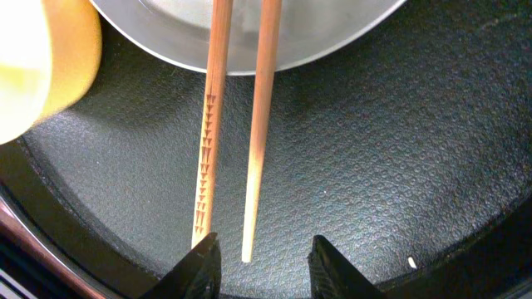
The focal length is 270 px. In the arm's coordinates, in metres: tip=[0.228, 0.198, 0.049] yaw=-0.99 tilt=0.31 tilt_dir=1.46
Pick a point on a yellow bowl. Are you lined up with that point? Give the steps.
Yellow bowl: pixel (51, 31)
Where the gripper would land: (288, 187)
Gap right in the picture ≈ -0.098 m
Gap up in the picture ≈ 0.079 m
Picture right, in the arm's axes = (cos(yaw), sin(yaw)) = (cos(-0.99), sin(-0.99)) = (0.549, -0.836)
Picture up, in the arm's axes = (-sin(yaw), cos(yaw)) = (0.836, 0.549)
Move = gap right · picture right + gap up · picture up = -0.098 · (0.549, -0.836) + 0.079 · (0.836, 0.549) = (0.012, 0.125) m
New position = tip + move = (0.228, 0.198) + (0.012, 0.125) = (0.240, 0.323) m
Distance to move = √(0.012² + 0.125²) = 0.126 m
Lined up (within 0.02 m)? 0.126 ≥ 0.02, so no
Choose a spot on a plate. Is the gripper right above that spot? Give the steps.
Plate: pixel (165, 25)
Where the gripper would land: (288, 187)
Gap right in the picture ≈ -0.065 m
Gap up in the picture ≈ 0.086 m
Picture right, in the arm's axes = (cos(yaw), sin(yaw)) = (cos(-0.99), sin(-0.99)) = (0.549, -0.836)
Picture up, in the arm's axes = (-sin(yaw), cos(yaw)) = (0.836, 0.549)
Move = gap right · picture right + gap up · picture up = -0.065 · (0.549, -0.836) + 0.086 · (0.836, 0.549) = (0.036, 0.102) m
New position = tip + move = (0.228, 0.198) + (0.036, 0.102) = (0.264, 0.300) m
Distance to move = √(0.036² + 0.102²) = 0.108 m
Lined up (within 0.02 m)? 0.108 ≥ 0.02, so no
